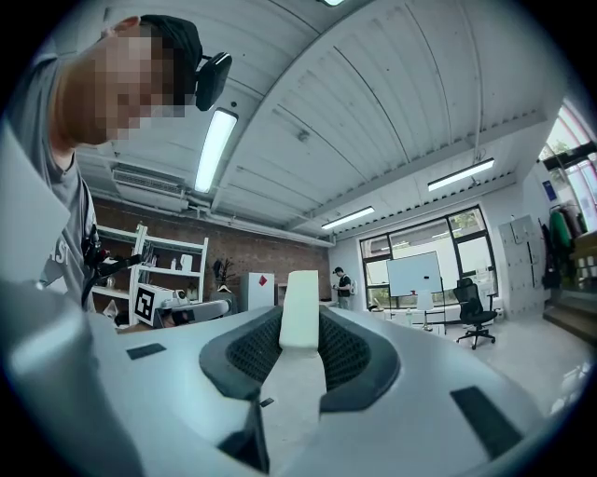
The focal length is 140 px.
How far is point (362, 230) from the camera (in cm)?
414.3
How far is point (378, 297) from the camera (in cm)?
381.7
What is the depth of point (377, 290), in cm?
388.1
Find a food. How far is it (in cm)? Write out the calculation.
Pixel: (301, 308)
Endpoints: (283, 308), (319, 310)
Apparent size = sqrt((319 - 283)^2 + (310 - 308)^2) = 36 px
Real size: about 2.4 cm
Distance = focal length * real size / apparent size = 140 * 2.4 / 36 = 9.3 cm
